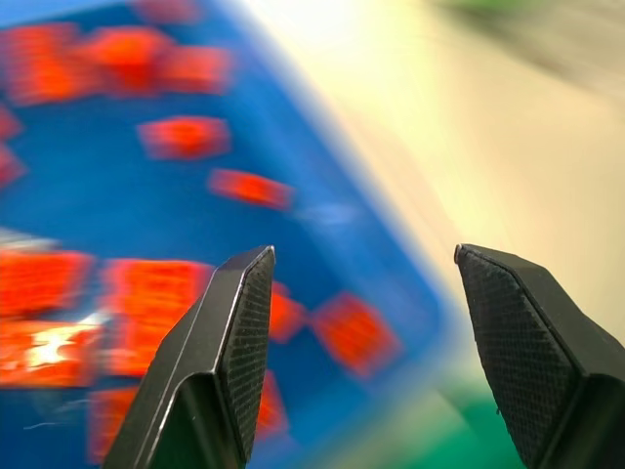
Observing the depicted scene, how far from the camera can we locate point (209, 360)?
0.06 m

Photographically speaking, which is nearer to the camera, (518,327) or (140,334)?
(518,327)

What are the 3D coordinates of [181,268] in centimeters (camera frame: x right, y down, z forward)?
(-6.8, 1.8, 20.9)

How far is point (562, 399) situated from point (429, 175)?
235 mm

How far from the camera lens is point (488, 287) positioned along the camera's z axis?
8.5 centimetres

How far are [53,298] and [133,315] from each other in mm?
41

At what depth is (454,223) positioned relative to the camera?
0.26m

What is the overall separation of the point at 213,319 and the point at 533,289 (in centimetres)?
5.9

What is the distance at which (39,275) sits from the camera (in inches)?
7.75

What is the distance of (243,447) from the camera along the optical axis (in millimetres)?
69

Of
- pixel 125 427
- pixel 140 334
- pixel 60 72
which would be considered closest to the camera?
pixel 125 427

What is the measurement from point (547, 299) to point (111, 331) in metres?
0.19

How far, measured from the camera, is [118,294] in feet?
0.65

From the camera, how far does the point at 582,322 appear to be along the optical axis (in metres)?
0.06

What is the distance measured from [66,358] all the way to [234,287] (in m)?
0.15

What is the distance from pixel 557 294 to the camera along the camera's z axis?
7.0 centimetres

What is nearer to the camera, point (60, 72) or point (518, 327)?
point (518, 327)

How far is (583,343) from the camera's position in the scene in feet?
0.20

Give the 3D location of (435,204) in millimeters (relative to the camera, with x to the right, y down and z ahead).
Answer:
(88, -21, 266)

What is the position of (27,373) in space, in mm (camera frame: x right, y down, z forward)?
(-129, 64, 175)

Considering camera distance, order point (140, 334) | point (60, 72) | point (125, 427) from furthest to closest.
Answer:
point (60, 72)
point (140, 334)
point (125, 427)

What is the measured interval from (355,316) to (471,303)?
106 millimetres

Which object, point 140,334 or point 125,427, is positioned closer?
point 125,427
